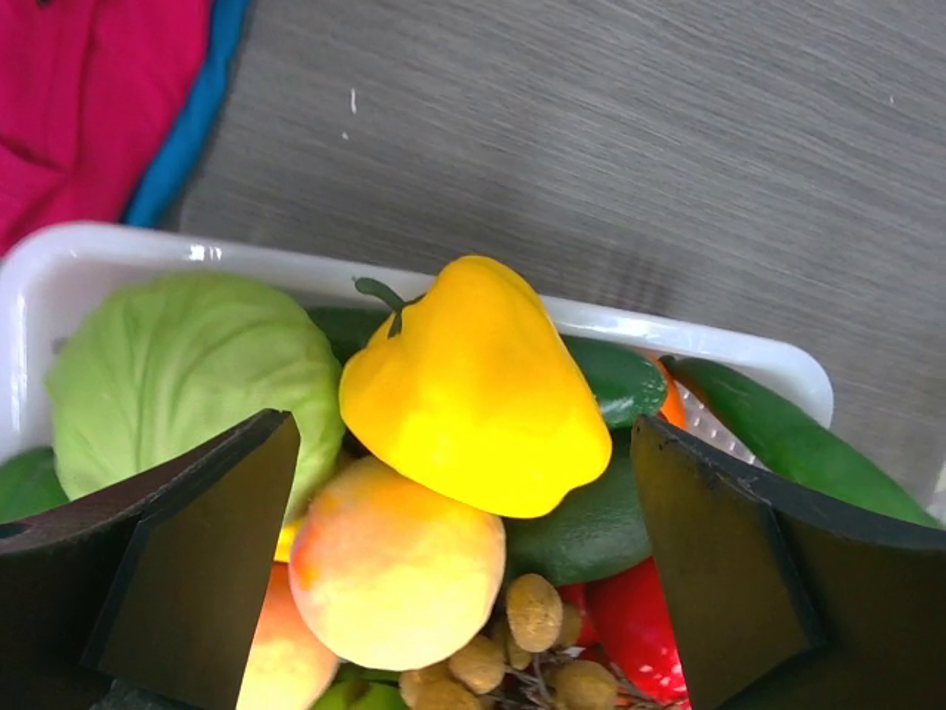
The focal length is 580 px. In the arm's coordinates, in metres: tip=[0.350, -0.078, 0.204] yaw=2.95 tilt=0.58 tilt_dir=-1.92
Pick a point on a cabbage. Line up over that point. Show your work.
Cabbage: pixel (182, 354)
Going straight down, the gripper lands at: (455, 406)
Error right in the image ~ -0.078 m
Error up in the image ~ 0.012 m
Image right, in the arm's axes = (cos(yaw), sin(yaw)) = (cos(2.95), sin(2.95)) = (-0.982, 0.190)
Image up, in the arm's axes = (-sin(yaw), cos(yaw)) = (-0.190, -0.982)
Move = error right * image right + error up * image up = -0.078 * (-0.982, 0.190) + 0.012 * (-0.190, -0.982) = (0.074, -0.027) m
New position = tip + move = (0.350, -0.078) + (0.074, -0.027) = (0.424, -0.105) m
Distance to move = sqrt(0.074**2 + (-0.027)**2) = 0.079 m
Already lined up (within 0.02 m)? 0.079 >= 0.02, so no
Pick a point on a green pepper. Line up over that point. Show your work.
Green pepper: pixel (790, 443)
Going straight down, the gripper lands at: (455, 406)
Error right in the image ~ 0.146 m
Error up in the image ~ -0.044 m
Image right, in the arm's axes = (cos(yaw), sin(yaw)) = (cos(2.95), sin(2.95)) = (-0.982, 0.190)
Image up, in the arm's axes = (-sin(yaw), cos(yaw)) = (-0.190, -0.982)
Move = error right * image right + error up * image up = 0.146 * (-0.982, 0.190) + (-0.044) * (-0.190, -0.982) = (-0.135, 0.071) m
New position = tip + move = (0.350, -0.078) + (-0.135, 0.071) = (0.215, -0.007) m
Distance to move = sqrt((-0.135)**2 + 0.071**2) = 0.153 m
Already lined up (within 0.02 m)? 0.153 >= 0.02, so no
